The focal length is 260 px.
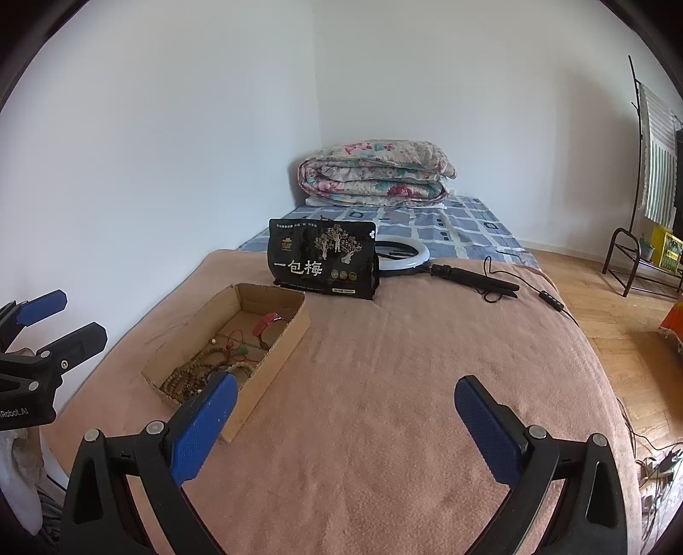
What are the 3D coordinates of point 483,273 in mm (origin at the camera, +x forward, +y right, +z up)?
(571, 341, 56)

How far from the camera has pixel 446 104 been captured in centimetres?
119.9

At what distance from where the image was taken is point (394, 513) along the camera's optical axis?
19.4 centimetres

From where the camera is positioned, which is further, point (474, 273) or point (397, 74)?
point (397, 74)

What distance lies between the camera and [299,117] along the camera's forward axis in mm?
1173

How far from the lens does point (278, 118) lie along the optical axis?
0.984 meters

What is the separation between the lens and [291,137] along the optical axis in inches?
44.68

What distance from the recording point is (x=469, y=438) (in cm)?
25.6

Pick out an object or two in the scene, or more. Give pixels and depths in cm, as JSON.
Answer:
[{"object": "pink blanket-covered bed", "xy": [405, 384], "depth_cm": 33.9}]

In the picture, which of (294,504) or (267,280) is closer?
(294,504)

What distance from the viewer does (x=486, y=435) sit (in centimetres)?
7.5

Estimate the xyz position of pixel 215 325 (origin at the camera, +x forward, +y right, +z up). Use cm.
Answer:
(44.0, -23.4, -5.3)

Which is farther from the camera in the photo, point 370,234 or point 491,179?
point 491,179

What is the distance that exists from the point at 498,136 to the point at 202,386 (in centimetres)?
186.0

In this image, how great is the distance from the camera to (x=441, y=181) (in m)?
1.066

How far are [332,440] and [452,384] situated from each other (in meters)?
0.180

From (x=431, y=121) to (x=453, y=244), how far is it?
3.476 ft

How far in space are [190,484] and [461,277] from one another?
24.22 inches
